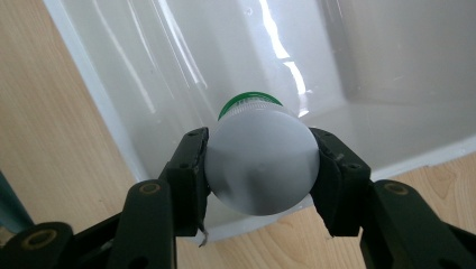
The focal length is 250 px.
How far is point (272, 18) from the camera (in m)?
0.210
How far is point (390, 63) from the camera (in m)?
0.218
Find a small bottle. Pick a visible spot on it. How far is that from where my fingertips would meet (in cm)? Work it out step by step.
Where the fingertips would meet: at (256, 148), depth: about 11.2 cm
Small bottle: at (262, 157), depth: about 8.5 cm
Ahead = object depth - fingertip depth = 8.5 - 11.2 = -2.7 cm
Right of the fingertips: about 0.0 cm
Down from the fingertips: about 0.2 cm
Straight-line distance = sqrt(ahead^2 + right^2 + down^2) = sqrt((-2.7)^2 + 0.0^2 + 0.2^2) = 2.7 cm
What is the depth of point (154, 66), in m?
0.219
